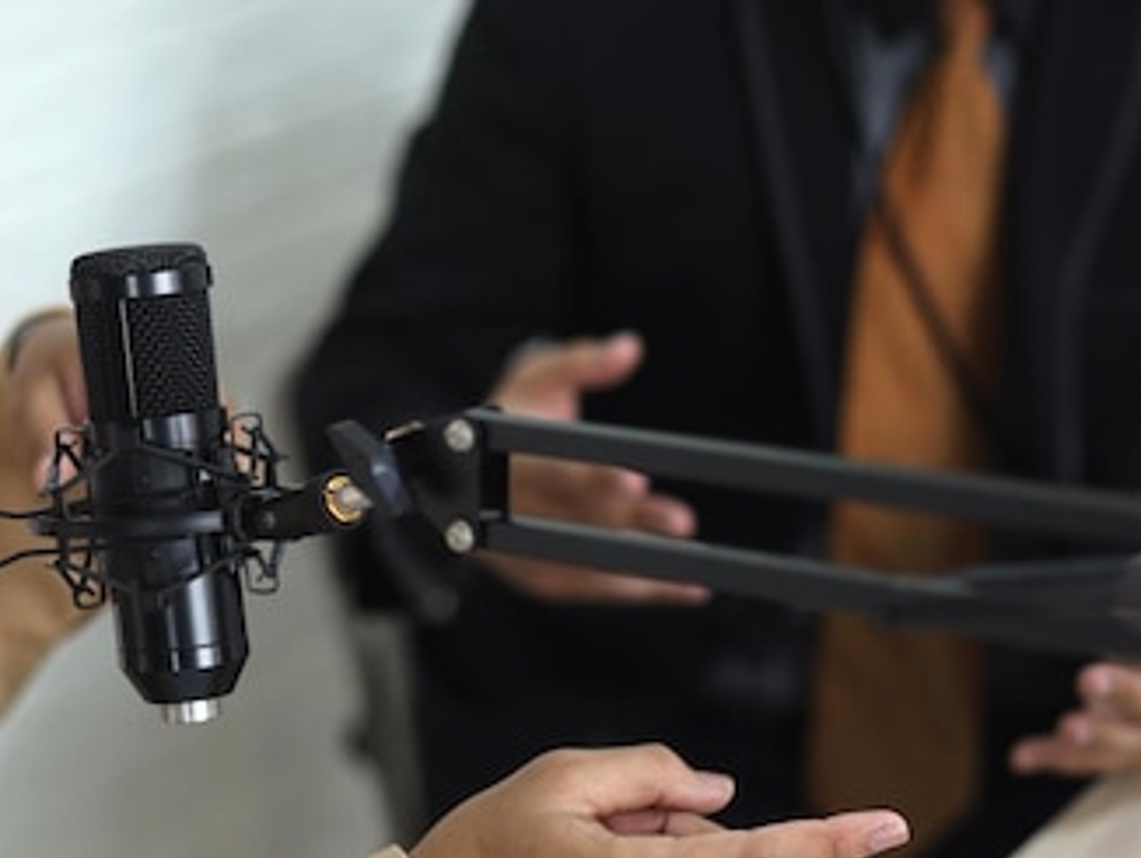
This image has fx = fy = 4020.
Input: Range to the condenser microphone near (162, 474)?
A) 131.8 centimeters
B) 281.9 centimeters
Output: A
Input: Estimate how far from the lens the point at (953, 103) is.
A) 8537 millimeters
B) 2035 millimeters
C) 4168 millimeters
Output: B
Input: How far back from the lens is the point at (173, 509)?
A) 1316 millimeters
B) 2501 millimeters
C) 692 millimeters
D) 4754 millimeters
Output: A
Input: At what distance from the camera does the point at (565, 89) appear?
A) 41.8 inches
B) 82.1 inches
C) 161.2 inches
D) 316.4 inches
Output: B
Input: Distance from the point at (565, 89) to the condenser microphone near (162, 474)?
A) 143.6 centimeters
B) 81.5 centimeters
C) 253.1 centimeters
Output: B
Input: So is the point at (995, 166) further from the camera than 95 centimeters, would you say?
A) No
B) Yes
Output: B
